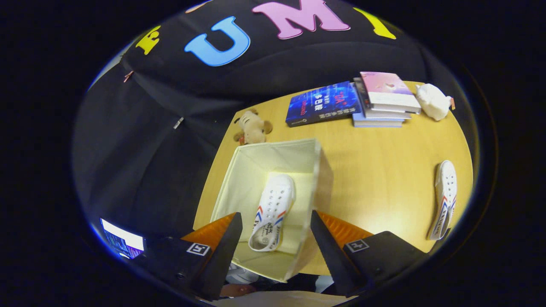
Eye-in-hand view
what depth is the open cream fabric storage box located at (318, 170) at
~19.7 cm.

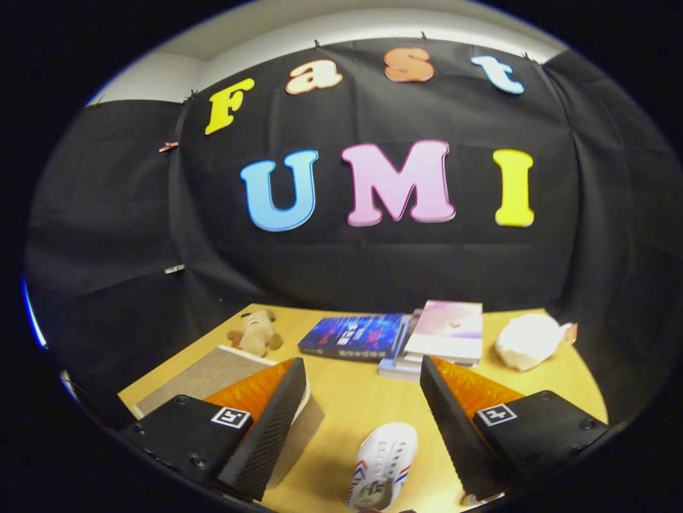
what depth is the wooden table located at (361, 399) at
~39.6 cm.

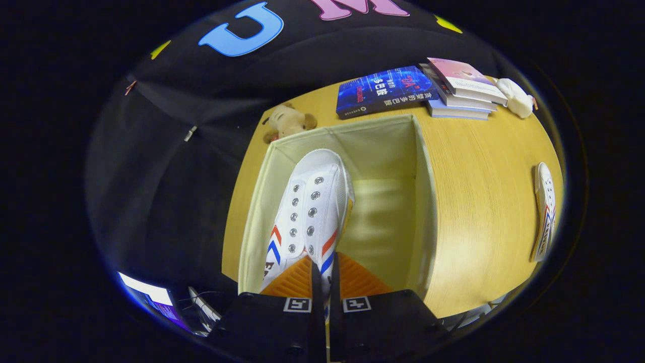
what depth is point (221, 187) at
~84.8 cm.

